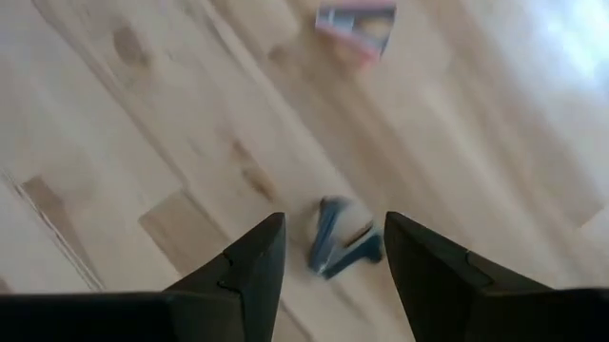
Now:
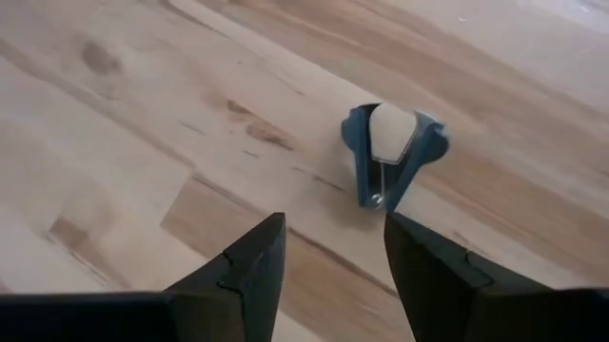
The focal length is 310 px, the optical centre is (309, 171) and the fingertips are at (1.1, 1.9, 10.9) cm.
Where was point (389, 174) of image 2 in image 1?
[337, 250]
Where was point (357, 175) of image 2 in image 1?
[314, 242]
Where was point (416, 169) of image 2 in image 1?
[358, 257]
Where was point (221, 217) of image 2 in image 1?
[196, 233]
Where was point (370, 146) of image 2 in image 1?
[333, 226]
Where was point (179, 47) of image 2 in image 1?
[210, 73]
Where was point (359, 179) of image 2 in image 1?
[315, 245]
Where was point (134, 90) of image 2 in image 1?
[153, 91]
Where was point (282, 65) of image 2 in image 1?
[290, 129]
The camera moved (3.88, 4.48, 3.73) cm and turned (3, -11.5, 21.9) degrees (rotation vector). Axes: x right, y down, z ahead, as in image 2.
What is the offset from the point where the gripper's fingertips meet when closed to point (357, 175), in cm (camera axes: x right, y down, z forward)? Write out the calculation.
Same point in image 1: (314, 242)
Lens distortion: small
With the camera's turn undone = (314, 242) rotated by (-3, 11.5, -21.9) degrees = (407, 242)
Shift in y = 242 - 175 = 67 px
Pixels from centre = 242 - 171 = 71 px
Depth = (focal length * move down - pixels from centre * move ahead) / shift = (310 * 4.48 - 71 * 3.73) / 67 = (1388.8 - 264.83) / 67 = 1123.97 / 67 = 16.8 cm
Right of the camera = (x - centre x) * depth / focal length = (357 - 309) * 16.8 / 310 = 2.6 cm
Down from the camera = (y - centre y) * depth / focal length = (175 - 171) * 16.8 / 310 = 0.2 cm
From the fingertips = (right, down, depth) - fingertips = (2.6, 0.2, 16.8) - (1.1, 1.9, 10.9) = (1.5, -1.7, 5.9) cm
Between the fingers? no
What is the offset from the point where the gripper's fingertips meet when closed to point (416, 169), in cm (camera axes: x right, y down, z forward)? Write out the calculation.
Same point in image 1: (358, 257)
Lens distortion: small
With the camera's turn undone = (358, 257) rotated by (-3, 11.5, -21.9) degrees = (460, 242)
Shift in y = 242 - 169 = 73 px
Pixels from centre = 242 - 171 = 71 px
Depth = (focal length * move down - pixels from centre * move ahead) / shift = (310 * 4.48 - 71 * 3.73) / 73 = (1388.8 - 264.83) / 73 = 1123.97 / 73 = 15.4 cm
Right of the camera = (x - centre x) * depth / focal length = (416 - 309) * 15.4 / 310 = 5.3 cm
Down from the camera = (y - centre y) * depth / focal length = (169 - 171) * 15.4 / 310 = -0.1 cm
From the fingertips = (right, down, depth) - fingertips = (5.3, -0.1, 15.4) - (1.1, 1.9, 10.9) = (4.2, -2.0, 4.5) cm
Between the fingers? no
